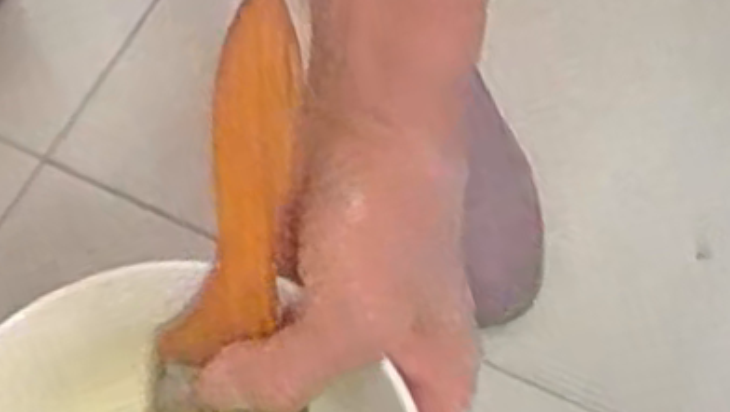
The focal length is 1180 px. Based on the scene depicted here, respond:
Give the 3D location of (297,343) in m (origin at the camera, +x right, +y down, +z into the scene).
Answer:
(-0.018, 0.036, 0.310)

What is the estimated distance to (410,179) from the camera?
1.028 ft

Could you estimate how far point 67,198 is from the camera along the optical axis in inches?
29.52

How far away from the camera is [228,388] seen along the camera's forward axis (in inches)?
12.98

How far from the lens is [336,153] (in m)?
0.317

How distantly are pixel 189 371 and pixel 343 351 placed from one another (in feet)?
0.181

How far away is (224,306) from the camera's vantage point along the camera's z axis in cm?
33.0

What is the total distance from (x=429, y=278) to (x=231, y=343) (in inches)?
2.28

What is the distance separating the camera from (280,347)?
31.3 cm

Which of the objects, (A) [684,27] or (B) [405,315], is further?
(A) [684,27]

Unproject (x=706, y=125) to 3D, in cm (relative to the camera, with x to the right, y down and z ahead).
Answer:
(22.8, -5.3, 79.1)

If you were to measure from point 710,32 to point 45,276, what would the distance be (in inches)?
18.35

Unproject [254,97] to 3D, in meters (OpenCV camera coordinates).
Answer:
(-0.028, -0.027, 0.302)

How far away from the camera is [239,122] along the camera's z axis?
30.6 centimetres

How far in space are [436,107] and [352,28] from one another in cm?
3.0

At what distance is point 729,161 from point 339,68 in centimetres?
52.9

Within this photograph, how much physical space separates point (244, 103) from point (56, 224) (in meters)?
0.471

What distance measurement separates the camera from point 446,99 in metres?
0.310

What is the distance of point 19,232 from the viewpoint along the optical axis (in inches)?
29.16

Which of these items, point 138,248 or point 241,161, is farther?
point 138,248
